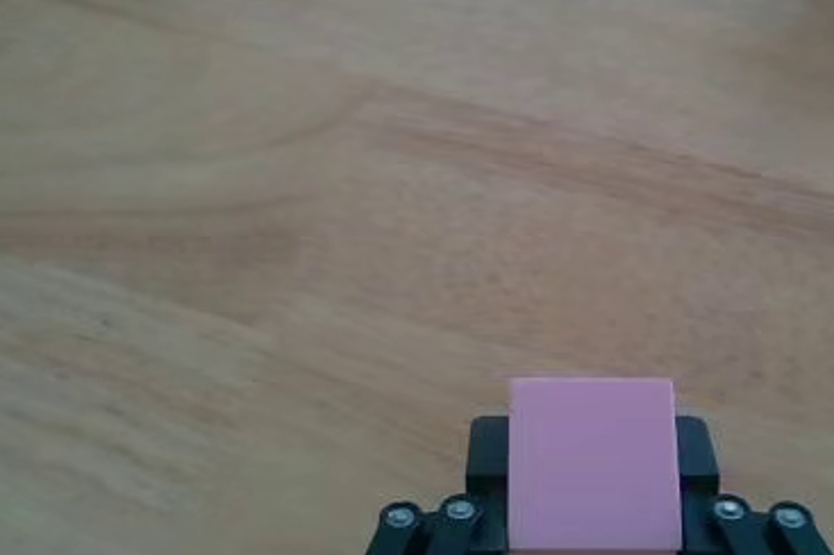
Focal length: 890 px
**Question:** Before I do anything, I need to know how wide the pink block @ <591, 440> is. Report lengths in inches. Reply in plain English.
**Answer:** The width of the pink block @ <591, 440> is 1.1 inches.

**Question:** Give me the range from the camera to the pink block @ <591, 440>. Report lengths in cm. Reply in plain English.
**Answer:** The range from the camera to the pink block @ <591, 440> is 15.3 centimetres.

